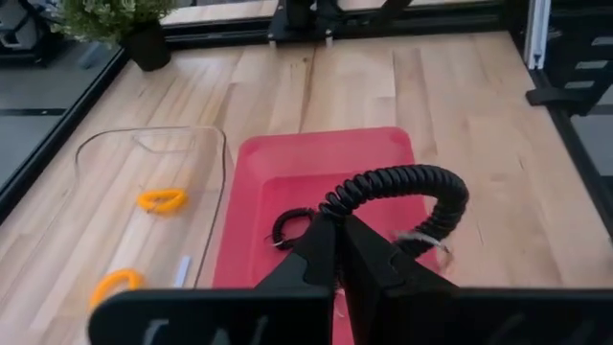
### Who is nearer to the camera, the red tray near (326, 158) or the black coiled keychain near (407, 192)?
The black coiled keychain

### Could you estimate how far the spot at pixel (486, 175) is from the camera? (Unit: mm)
367 mm

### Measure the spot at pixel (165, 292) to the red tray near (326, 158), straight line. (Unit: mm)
347 mm

